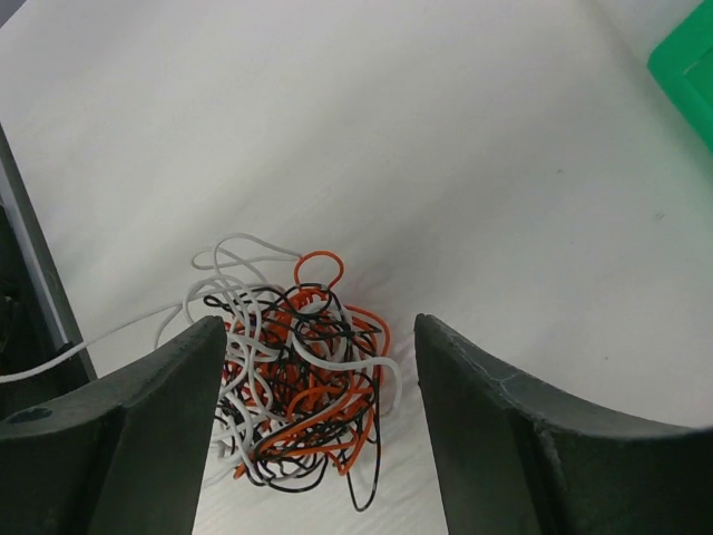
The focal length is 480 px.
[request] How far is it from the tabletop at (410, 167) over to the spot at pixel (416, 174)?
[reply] 0.5 cm
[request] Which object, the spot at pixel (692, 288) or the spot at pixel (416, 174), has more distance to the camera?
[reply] the spot at pixel (416, 174)
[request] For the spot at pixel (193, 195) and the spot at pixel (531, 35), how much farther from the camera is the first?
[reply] 4.7 cm
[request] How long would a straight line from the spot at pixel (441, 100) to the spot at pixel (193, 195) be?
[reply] 15.6 cm
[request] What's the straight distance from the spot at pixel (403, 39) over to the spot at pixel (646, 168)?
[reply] 14.0 cm
